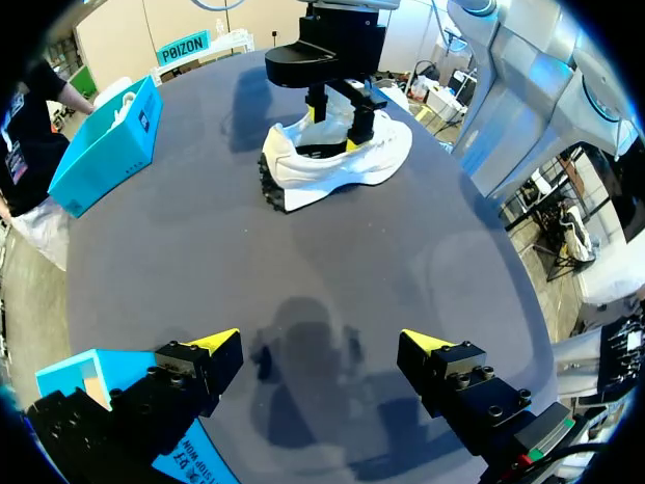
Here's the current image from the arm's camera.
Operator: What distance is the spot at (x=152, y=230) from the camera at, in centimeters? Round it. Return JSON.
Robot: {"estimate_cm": 30}
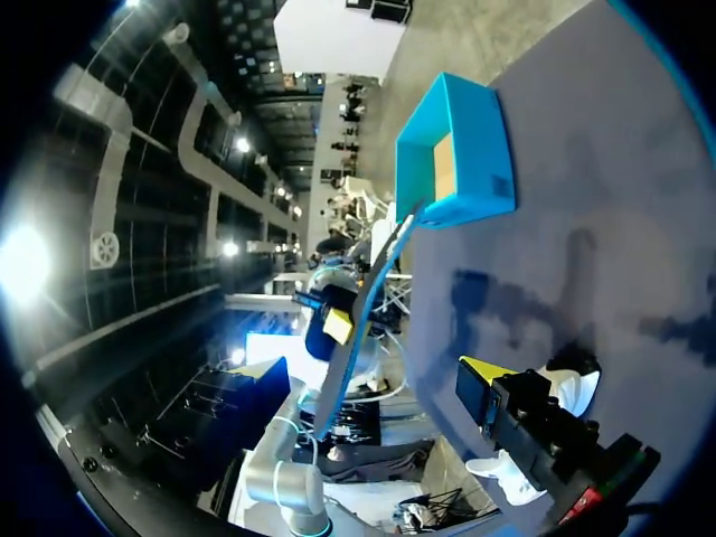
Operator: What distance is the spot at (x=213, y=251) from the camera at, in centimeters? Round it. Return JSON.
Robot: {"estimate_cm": 552}
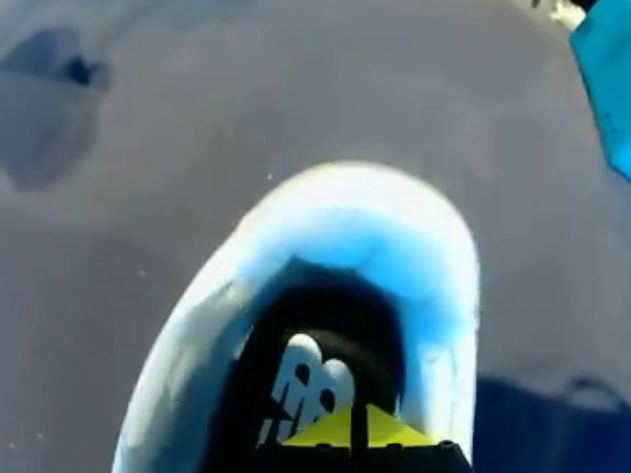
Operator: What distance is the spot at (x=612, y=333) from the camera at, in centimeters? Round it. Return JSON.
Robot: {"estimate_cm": 20}
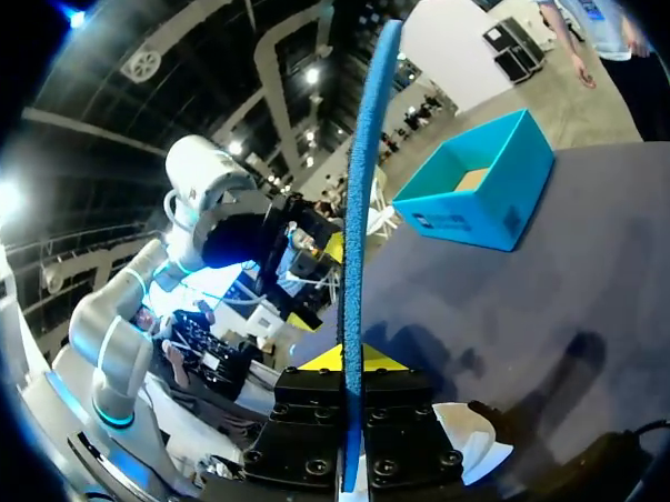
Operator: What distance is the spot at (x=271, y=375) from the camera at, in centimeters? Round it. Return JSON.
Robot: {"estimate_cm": 145}
